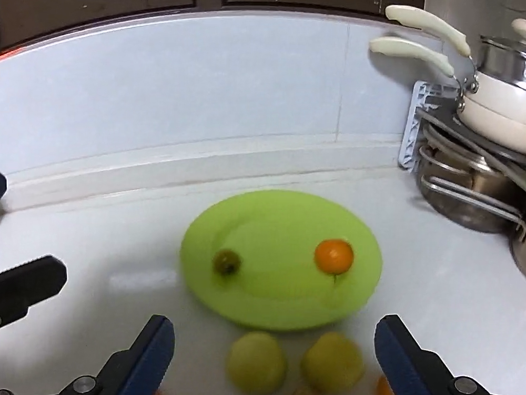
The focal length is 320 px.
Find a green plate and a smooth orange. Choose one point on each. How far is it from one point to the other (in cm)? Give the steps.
Green plate: at (276, 290), depth ≈ 32.4 cm
Smooth orange: at (332, 255), depth ≈ 32.3 cm
Offset across the image ≈ 6.7 cm
Depth offset = 32.4 - 32.3 = 0.1 cm
Total distance = √(offset across the image² + depth offset²) = √(6.7² + 0.1²) = 6.7 cm
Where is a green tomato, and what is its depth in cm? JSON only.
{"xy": [256, 364], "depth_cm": 22.2}
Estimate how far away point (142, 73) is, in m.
0.381
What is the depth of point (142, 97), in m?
0.401
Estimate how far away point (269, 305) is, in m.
0.303
